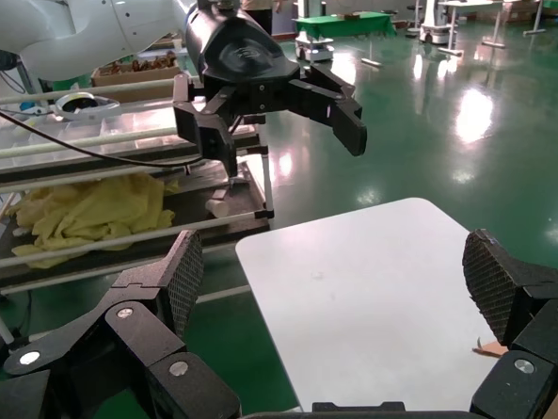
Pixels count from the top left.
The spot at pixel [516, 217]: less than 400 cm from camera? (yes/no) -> Yes.
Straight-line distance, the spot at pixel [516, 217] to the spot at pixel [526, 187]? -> Around 0.376 m.
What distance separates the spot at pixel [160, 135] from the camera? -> Around 1.285 m.
